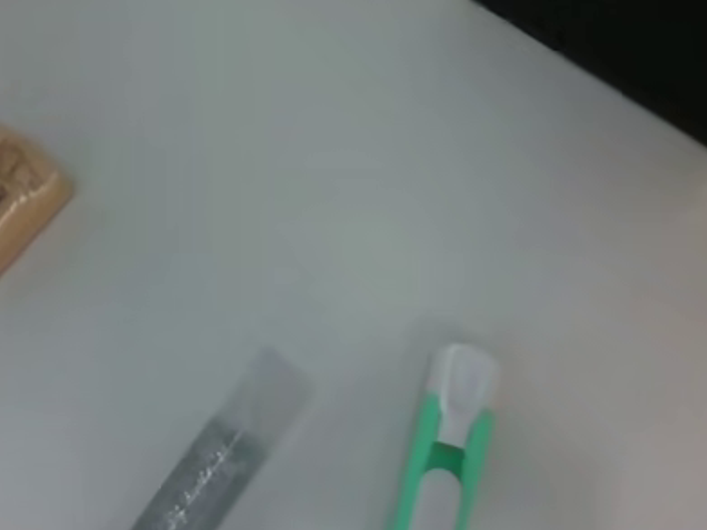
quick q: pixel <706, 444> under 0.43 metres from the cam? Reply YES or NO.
YES
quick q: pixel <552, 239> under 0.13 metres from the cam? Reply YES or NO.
NO
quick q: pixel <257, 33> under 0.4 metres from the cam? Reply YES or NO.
YES
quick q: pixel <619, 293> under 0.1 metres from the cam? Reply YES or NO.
NO
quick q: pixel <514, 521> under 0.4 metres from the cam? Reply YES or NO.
YES
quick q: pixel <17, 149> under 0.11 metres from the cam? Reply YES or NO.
NO
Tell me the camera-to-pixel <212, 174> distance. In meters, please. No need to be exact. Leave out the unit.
0.25
